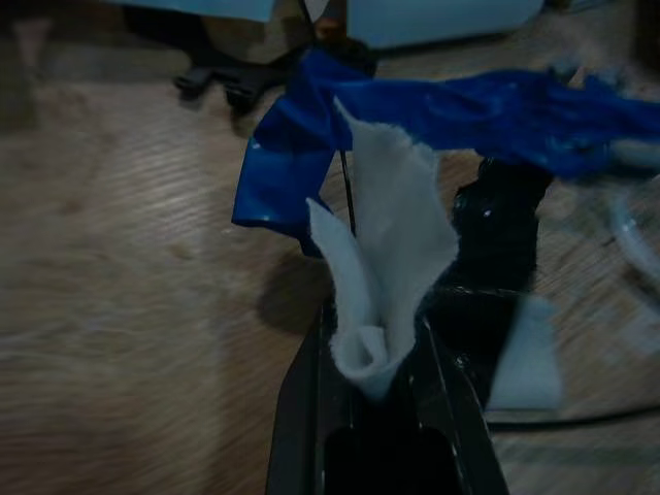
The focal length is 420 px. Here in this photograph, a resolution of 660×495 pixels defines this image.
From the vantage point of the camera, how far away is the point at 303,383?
0.231 ft

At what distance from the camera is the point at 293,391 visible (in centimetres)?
7.0

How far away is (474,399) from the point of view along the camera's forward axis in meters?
0.068

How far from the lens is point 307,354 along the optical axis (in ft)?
0.244

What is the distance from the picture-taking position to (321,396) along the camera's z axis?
0.067 meters

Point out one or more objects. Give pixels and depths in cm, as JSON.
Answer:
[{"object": "white paper scrap", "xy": [386, 258], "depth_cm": 7.7}]

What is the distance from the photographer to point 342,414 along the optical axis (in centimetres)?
6.5

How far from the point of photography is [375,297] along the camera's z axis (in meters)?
0.076
